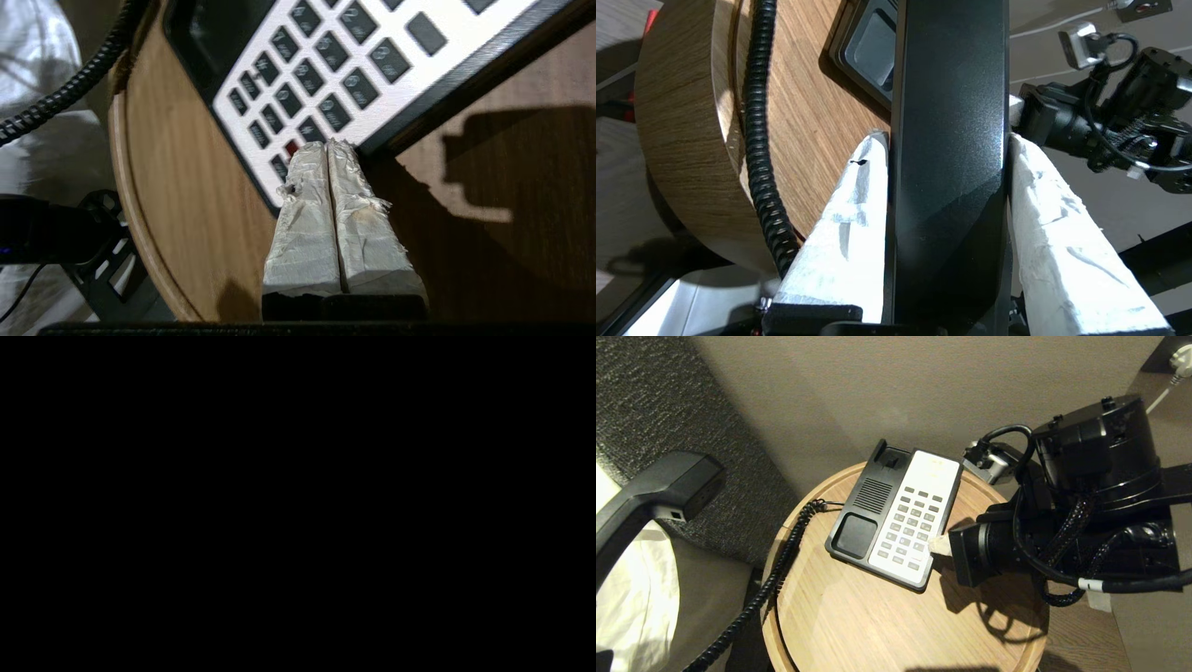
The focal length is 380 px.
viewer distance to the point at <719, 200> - 298 millimeters
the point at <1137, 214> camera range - 845 millimeters
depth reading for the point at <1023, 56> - 984 millimeters
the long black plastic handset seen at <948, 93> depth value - 100 millimeters
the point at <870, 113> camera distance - 377 millimeters
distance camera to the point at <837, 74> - 344 millimeters
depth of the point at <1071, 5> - 719 millimeters
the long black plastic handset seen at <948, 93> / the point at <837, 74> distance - 260 millimeters
